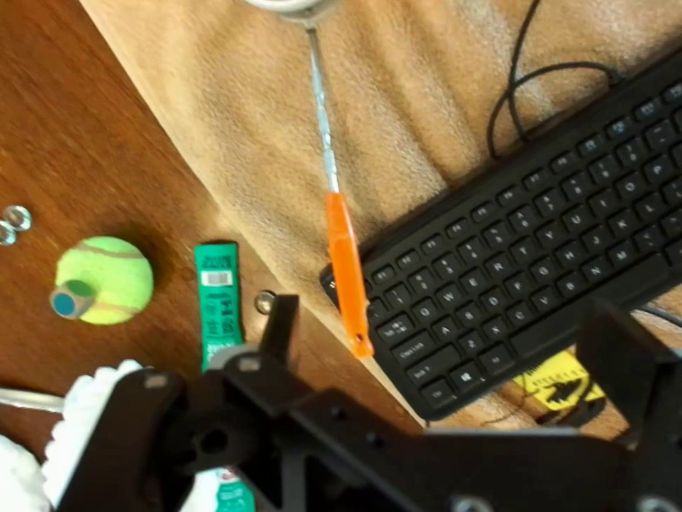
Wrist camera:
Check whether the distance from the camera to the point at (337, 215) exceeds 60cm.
Nope
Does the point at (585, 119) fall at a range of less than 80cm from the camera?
Yep
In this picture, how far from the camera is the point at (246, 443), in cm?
11.6cm
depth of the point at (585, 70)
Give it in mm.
326mm
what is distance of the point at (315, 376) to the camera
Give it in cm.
42.5cm
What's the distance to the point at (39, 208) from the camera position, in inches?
16.0in
